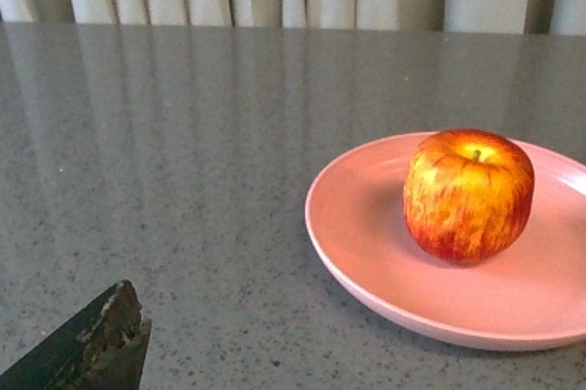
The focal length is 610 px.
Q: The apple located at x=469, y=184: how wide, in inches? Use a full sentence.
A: Width-wise, the apple located at x=469, y=184 comes in at 2.6in.
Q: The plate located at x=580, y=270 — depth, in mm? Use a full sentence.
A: The distance from the camera to the plate located at x=580, y=270 is 333mm.
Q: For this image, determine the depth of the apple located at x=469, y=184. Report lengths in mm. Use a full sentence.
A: The apple located at x=469, y=184 lies at roughly 304mm from the camera.
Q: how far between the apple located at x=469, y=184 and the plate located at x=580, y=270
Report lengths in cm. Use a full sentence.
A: The apple located at x=469, y=184 and the plate located at x=580, y=270 sit about 8.9cm from each other.
